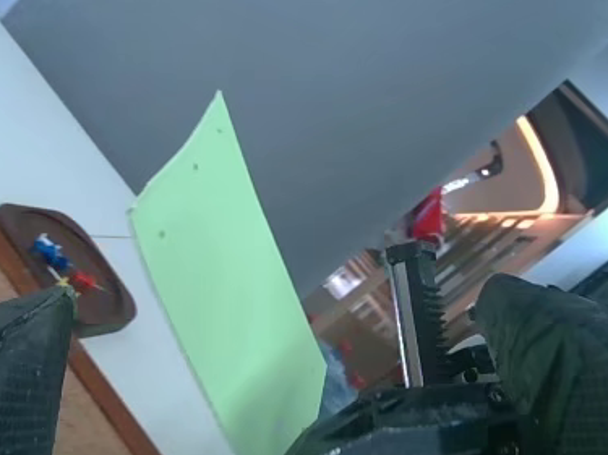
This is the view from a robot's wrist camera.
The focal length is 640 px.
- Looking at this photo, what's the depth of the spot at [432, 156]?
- Approx. 38.0 inches
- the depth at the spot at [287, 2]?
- Approx. 31.7 inches
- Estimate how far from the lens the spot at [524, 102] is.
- Approx. 38.2 inches
